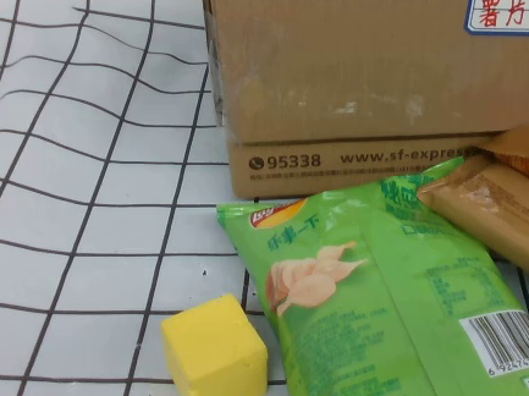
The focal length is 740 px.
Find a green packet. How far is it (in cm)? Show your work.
Position in the image: (413, 355)
Opposite edges: (286, 371), (511, 292)
Span in the image = √((511 − 286)² + (371 − 292)²) = 238 px
Actual span ≈ 10.4 cm
Distance from the camera = focal length × actual span / span in the image = 740 × 10.4 / 238 = 32.3 cm
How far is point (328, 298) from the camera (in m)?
0.324
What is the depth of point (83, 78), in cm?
52.2
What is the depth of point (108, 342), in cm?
36.0
